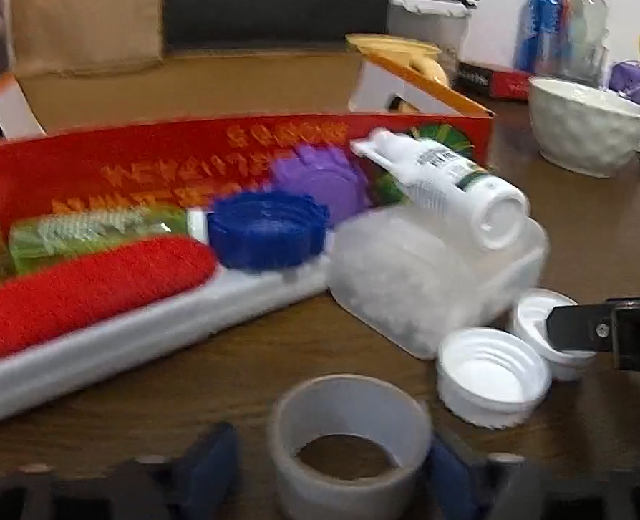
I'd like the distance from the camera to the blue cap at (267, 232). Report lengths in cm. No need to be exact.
Approximately 22 centimetres.

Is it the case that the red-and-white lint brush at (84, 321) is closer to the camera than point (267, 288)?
Yes.

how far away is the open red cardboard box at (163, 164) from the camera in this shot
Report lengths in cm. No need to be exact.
Estimated at 25 centimetres.

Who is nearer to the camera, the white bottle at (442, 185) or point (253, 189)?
Pretty sure it's the white bottle at (442, 185).

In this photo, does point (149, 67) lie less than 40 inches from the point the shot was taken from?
Yes.

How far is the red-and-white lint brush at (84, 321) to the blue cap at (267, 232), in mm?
They're about 81 millimetres apart.

